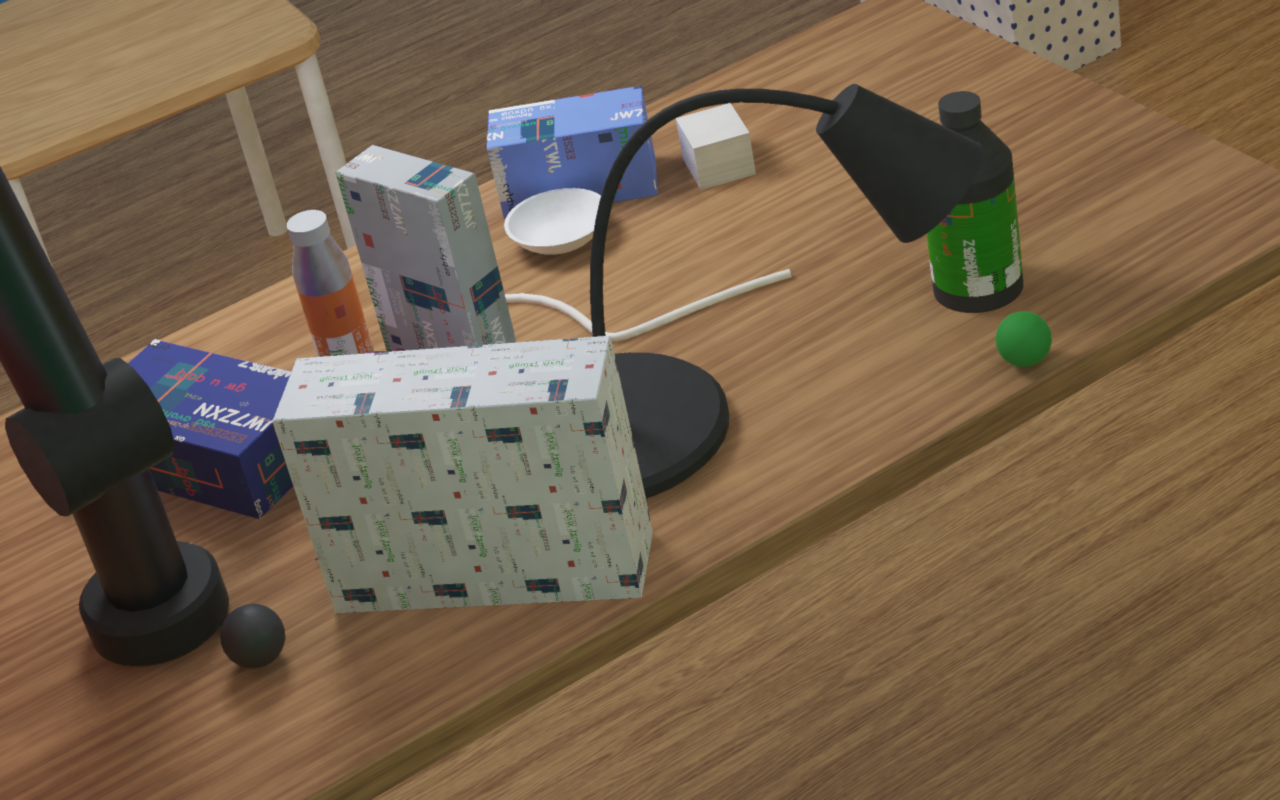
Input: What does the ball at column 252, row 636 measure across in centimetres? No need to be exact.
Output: Approx. 4 centimetres.
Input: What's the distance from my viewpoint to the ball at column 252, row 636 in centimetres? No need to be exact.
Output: Approx. 155 centimetres.
